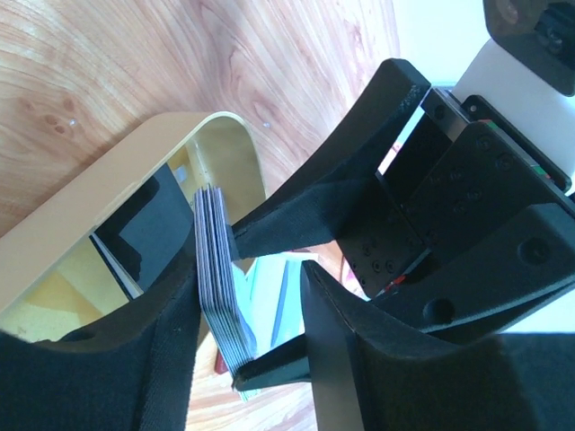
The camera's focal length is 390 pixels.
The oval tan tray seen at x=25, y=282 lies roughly 8 cm from the fingertips.
